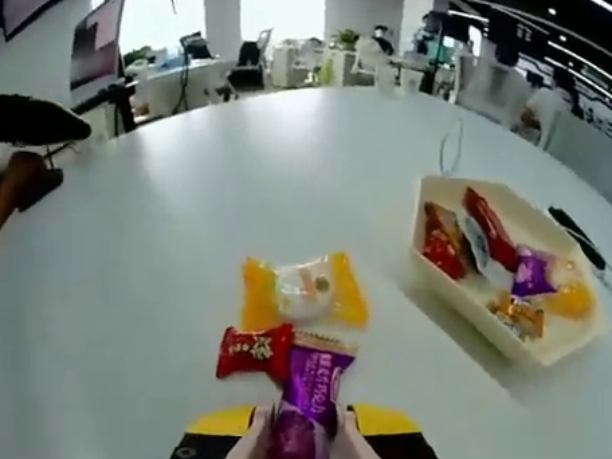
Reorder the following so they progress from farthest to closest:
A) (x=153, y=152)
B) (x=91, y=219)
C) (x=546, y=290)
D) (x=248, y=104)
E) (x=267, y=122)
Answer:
(x=248, y=104), (x=267, y=122), (x=153, y=152), (x=91, y=219), (x=546, y=290)

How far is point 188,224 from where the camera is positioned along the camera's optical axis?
0.236 metres

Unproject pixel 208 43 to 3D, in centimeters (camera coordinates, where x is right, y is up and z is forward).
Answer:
(-148.5, 301.5, 360.7)

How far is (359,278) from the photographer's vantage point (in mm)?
194

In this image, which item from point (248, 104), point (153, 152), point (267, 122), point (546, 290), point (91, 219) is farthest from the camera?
point (248, 104)

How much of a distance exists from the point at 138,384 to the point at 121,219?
181 mm

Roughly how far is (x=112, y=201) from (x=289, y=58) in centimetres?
439.1

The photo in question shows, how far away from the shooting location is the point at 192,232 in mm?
227

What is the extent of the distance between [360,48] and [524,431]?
11.612 feet

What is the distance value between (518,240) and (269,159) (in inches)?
11.65

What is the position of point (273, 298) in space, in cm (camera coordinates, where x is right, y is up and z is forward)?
(-1.9, -3.9, 15.9)

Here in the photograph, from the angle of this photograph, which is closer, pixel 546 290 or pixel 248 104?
pixel 546 290

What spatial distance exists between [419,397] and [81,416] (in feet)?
0.658

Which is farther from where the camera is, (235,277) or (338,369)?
(235,277)

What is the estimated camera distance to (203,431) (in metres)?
0.067

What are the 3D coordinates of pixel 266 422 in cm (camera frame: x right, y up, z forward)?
(-1.4, -6.7, 8.2)

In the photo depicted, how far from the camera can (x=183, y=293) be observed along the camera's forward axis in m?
0.178

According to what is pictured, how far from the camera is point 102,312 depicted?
160mm

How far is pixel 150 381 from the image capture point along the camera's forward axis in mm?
127

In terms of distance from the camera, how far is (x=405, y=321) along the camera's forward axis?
0.167m

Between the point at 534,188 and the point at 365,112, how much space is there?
35.2cm

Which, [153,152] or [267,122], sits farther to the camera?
[267,122]

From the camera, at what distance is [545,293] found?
159mm
